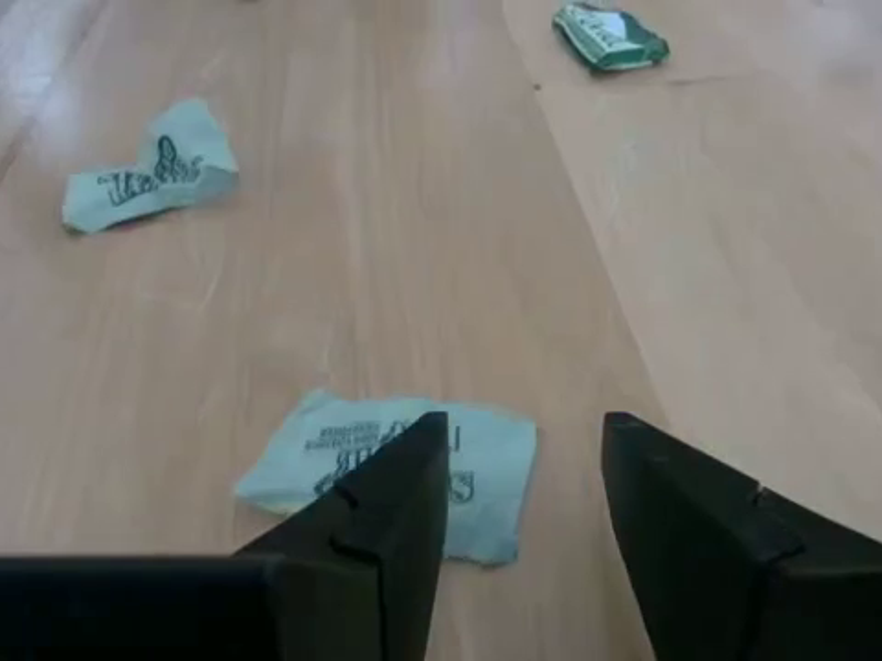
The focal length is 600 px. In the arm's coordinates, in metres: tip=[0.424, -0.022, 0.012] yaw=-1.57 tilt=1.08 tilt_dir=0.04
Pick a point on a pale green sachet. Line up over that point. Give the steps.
Pale green sachet: at (182, 173)
Going straight down, the gripper lands at: (523, 480)
Gap right in the image ≈ -0.101 m
Gap up in the image ≈ 0.103 m
Image right, in the arm's axes = (cos(yaw), sin(yaw)) = (cos(-1.57), sin(-1.57)) = (0.001, -1.000)
Image up, in the arm's axes = (-sin(yaw), cos(yaw)) = (1.000, 0.001)
Move = gap right × image right + gap up × image up = -0.101 × (0.001, -1.000) + 0.103 × (1.000, 0.001) = (0.103, 0.101) m
Goal = tip + move = (0.424, -0.022) + (0.103, 0.101) = (0.527, 0.079) m
Length of the move = √(0.103² + 0.101²) = 0.144 m
Lined up already (within 0.02 m)? 0.144 ≥ 0.02, so no
